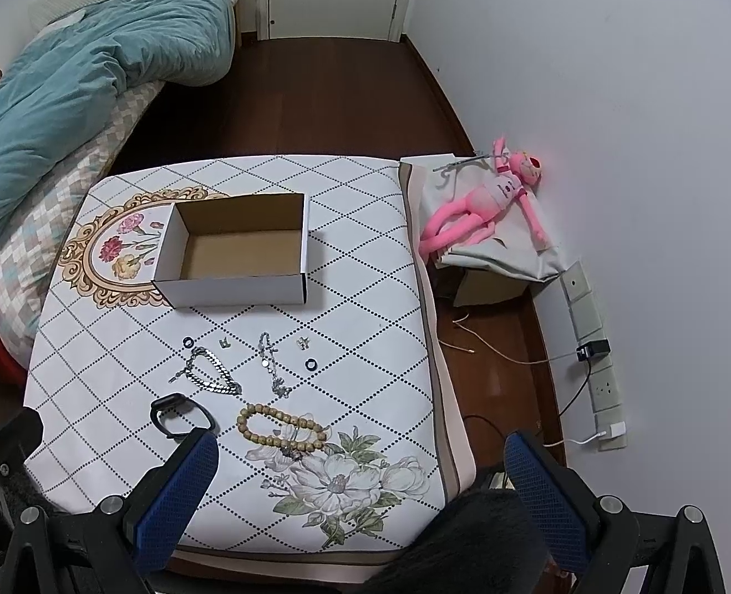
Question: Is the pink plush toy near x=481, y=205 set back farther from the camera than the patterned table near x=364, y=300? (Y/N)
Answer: Y.

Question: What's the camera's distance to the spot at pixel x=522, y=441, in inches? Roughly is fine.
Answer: It's about 4 in away.

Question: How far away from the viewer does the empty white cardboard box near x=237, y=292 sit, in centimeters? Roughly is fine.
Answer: Estimated at 37 cm.

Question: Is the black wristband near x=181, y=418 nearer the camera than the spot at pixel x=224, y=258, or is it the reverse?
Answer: It's the black wristband near x=181, y=418.

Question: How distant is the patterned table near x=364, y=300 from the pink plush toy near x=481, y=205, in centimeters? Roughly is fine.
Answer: Straight line: 58 cm.

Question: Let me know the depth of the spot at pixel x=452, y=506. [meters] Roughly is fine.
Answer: Estimated at 0.33 m.

